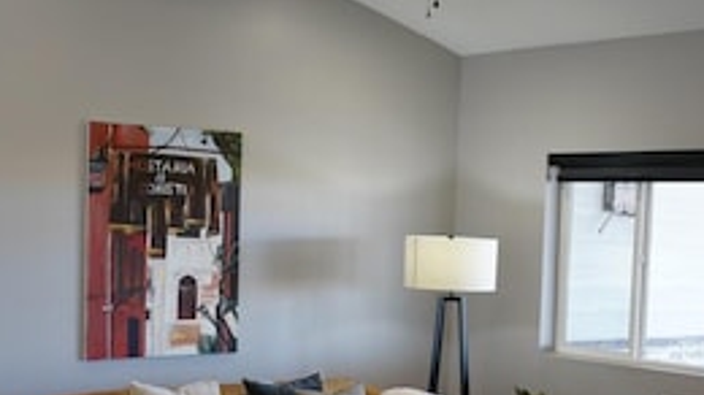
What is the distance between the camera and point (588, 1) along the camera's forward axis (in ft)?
20.5

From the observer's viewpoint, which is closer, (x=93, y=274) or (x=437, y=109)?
(x=93, y=274)

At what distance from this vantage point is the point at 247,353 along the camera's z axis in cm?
669

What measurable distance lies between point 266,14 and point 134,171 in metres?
1.22

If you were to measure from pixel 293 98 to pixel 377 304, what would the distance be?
53.8 inches

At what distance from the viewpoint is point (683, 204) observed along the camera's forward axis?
21.4 ft

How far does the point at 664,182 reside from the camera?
21.5ft

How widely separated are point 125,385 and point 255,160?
1.45 m

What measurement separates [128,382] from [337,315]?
1.40m

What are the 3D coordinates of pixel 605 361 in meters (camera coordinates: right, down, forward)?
(1.44, 0.93, 6.62)

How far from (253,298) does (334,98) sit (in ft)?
4.23

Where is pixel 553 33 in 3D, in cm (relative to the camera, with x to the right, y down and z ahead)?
(116, -93, 682)

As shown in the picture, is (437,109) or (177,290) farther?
(437,109)

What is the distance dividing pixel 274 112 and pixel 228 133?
35cm

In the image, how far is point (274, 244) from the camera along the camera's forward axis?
6.81 m

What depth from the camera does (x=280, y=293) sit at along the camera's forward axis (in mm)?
6841

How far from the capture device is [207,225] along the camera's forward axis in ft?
21.3

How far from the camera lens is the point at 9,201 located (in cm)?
593

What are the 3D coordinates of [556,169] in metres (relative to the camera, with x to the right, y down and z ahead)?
(1.22, -0.17, 7.02)

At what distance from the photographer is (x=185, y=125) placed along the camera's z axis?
6.47 m
